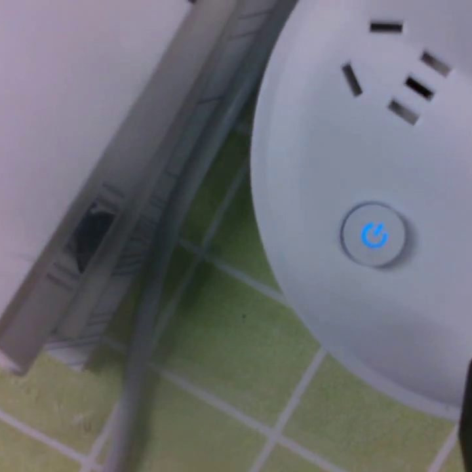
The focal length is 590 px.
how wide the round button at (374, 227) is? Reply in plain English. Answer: The round button at (374, 227): about 1.5 cm.
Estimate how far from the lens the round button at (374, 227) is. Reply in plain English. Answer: 14.4 cm or so.
